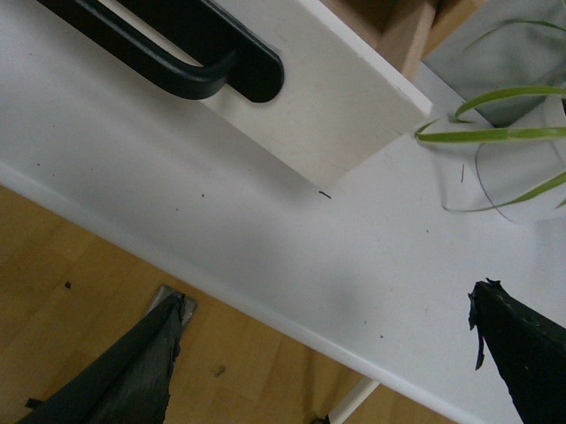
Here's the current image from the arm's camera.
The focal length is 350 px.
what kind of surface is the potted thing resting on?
it's on a smooth white tabletop.

Give the depth of the wood floor at (x=80, y=291) relative to the camera. Give it in centimeters. Write numbers in words.
ninety-three centimetres

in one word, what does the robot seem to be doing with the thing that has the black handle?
opening

How far does point (x=168, y=210) sit from the wood floor at (x=80, y=291) (centimeters)? Write numbers in words.
eighty-one centimetres

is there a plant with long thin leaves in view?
yes, there is

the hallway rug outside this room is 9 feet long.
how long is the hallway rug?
the hallway rug is 9 feet long.

Less than 200 centimetres between the lens and point (x=240, y=348)?
yes

